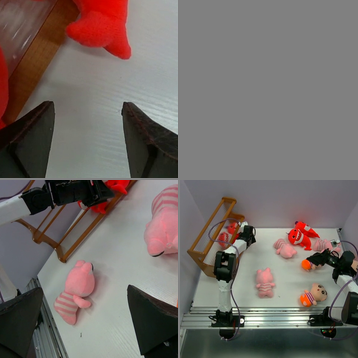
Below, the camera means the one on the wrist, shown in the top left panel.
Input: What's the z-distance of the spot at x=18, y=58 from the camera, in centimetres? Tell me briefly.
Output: The spot at x=18, y=58 has a depth from the camera of 20 centimetres.
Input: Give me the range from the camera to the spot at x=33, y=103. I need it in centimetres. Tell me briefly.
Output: The spot at x=33, y=103 has a depth from the camera of 21 centimetres.
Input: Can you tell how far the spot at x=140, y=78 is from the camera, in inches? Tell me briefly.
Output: From where the picture was taken, the spot at x=140, y=78 is about 9 inches away.
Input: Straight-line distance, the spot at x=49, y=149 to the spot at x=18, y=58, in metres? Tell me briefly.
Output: The distance separating the spot at x=49, y=149 and the spot at x=18, y=58 is roughly 0.09 metres.
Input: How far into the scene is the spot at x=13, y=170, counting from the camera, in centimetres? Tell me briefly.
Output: Looking through the camera, the spot at x=13, y=170 is about 8 centimetres away.
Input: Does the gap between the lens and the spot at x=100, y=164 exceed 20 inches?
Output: No
